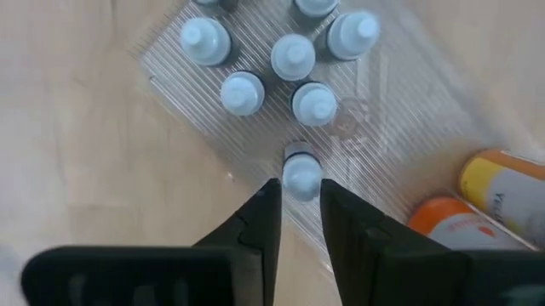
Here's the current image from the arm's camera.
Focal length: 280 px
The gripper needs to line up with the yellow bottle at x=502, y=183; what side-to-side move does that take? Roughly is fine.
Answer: It comes to 9 cm right.
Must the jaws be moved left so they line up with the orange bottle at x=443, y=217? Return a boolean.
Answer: False
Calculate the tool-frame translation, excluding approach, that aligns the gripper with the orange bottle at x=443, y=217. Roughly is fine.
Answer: You'd move 7 cm right and 2 cm down.
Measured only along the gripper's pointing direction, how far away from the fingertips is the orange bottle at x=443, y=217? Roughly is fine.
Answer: Approximately 2 cm.
